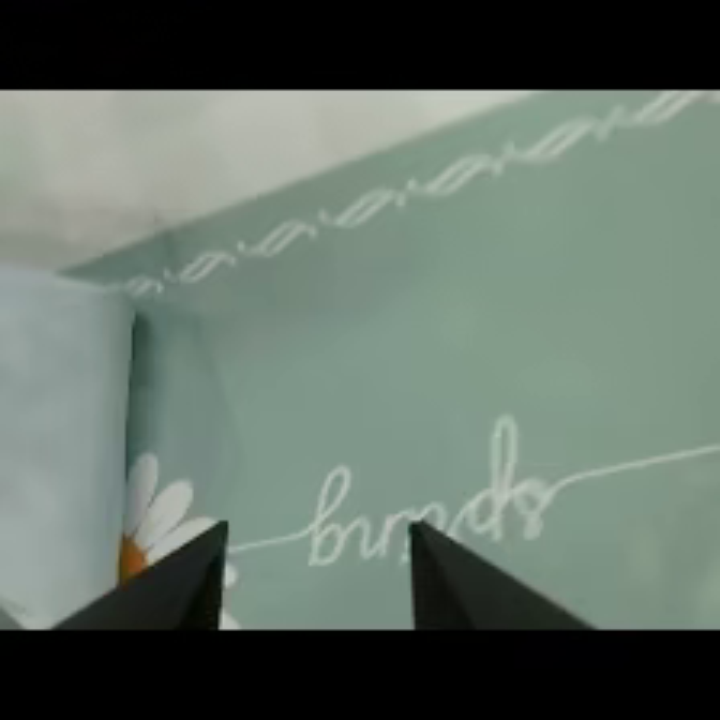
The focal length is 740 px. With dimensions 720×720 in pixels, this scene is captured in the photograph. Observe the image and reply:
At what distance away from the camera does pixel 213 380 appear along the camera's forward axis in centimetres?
31.7

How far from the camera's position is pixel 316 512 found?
11.83 inches

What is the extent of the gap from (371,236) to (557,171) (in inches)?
2.82

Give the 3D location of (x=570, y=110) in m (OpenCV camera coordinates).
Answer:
(0.092, -0.103, 0.263)

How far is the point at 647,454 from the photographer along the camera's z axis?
25.5 centimetres

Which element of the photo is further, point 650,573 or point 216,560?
point 650,573

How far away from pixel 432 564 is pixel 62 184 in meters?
0.259

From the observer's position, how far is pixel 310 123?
0.301m

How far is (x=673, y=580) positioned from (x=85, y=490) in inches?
9.26

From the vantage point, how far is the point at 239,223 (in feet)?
1.020

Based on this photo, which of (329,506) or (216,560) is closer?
(216,560)

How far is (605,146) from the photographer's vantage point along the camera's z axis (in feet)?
0.848

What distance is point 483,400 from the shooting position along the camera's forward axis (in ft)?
0.897

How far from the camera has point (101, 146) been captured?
33.1 centimetres

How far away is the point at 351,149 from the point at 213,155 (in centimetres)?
6.1

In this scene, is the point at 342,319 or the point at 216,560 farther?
the point at 342,319

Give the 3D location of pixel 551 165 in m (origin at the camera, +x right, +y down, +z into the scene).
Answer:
(0.086, -0.084, 0.265)

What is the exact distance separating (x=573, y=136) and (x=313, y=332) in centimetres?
12.0

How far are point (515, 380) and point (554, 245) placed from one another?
0.050 m

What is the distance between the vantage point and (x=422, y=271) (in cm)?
28.2

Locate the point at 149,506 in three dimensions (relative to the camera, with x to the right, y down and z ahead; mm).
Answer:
(-73, 48, 329)
